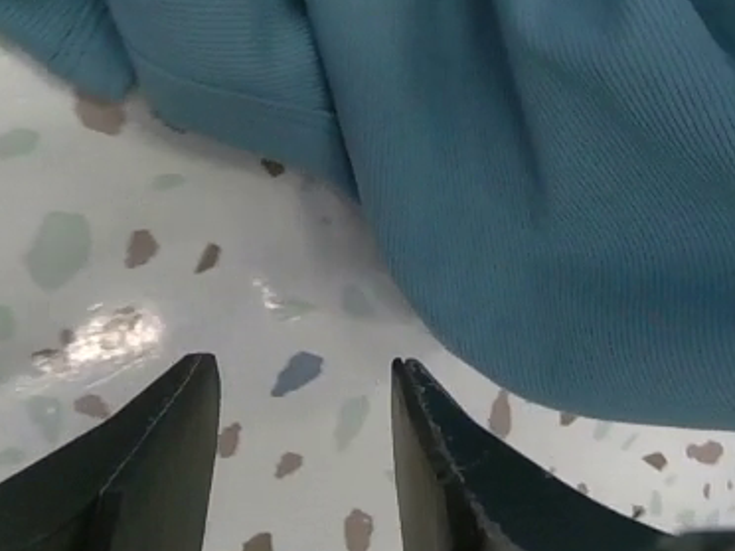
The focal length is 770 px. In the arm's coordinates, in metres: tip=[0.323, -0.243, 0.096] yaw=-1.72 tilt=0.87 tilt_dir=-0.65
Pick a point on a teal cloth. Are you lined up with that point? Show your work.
Teal cloth: at (597, 178)
Going straight down, the gripper lands at: (164, 299)
Gap right in the image ≈ 0.079 m
Gap up in the image ≈ 0.036 m
Image right, in the arm's axes = (cos(yaw), sin(yaw)) = (cos(-1.72), sin(-1.72)) = (-0.149, -0.989)
Image up, in the arm's axes = (-sin(yaw), cos(yaw)) = (0.989, -0.149)
Move = gap right × image right + gap up × image up = 0.079 × (-0.149, -0.989) + 0.036 × (0.989, -0.149) = (0.024, -0.083) m
New position = tip + move = (0.323, -0.243) + (0.024, -0.083) = (0.347, -0.326) m
Length of the move = √(0.024² + (-0.083)²) = 0.086 m
Lined up (within 0.02 m)? 0.086 ≥ 0.02, so no
